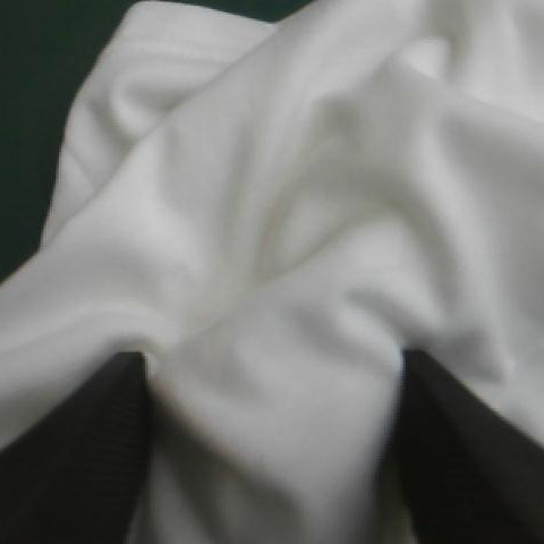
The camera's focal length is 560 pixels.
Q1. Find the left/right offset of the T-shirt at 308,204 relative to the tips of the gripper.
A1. Right 0.8 centimeters.

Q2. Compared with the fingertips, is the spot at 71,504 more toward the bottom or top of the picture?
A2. Bottom.

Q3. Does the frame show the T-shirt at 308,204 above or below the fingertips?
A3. Above.

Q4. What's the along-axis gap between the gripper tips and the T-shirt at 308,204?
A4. 2.4 centimeters.

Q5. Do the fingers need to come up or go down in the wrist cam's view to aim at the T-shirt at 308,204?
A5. Up.

